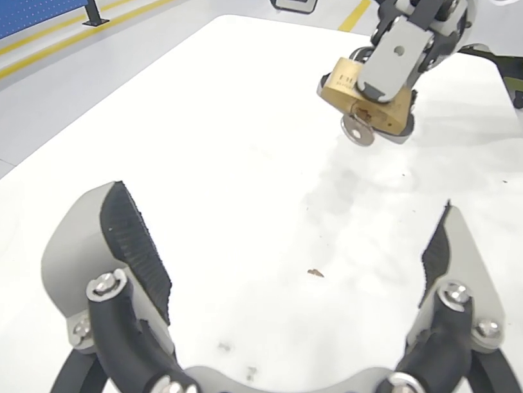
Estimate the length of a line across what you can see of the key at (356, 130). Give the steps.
Actual size ≈ 2.0 cm
Edge pixels: (341, 120), (372, 142)
Size in pixels = √((372 − 341)² + (142 − 120)²) = 38 px
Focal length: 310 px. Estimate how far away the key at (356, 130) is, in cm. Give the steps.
Depth = focal length × actual size / size in pixels = 310 × 2.0 / 38 = 16.3 cm
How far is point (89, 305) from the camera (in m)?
0.070
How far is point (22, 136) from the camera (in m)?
1.295
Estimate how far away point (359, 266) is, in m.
0.273
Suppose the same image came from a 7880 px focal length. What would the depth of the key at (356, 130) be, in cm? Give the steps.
Depth = focal length × actual size / size in pixels = 7880 × 2.0 / 38 = 414.7 cm
